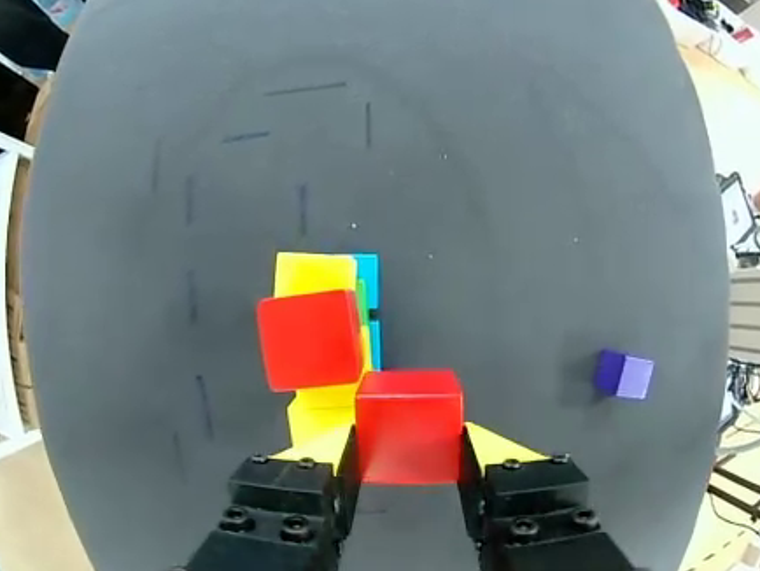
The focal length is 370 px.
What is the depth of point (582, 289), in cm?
24.3
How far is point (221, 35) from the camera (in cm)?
22.2
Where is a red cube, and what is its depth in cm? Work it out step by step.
Location: (410, 426)
Endpoints: (355, 431), (464, 426)
Size in pixels = sqrt((464 - 355)^2 + (431 - 426)^2) = 109 px
True size: about 3.2 cm
Depth = focal length * true size / size in pixels = 370 * 3.2 / 109 = 10.9 cm
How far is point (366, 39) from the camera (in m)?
0.232
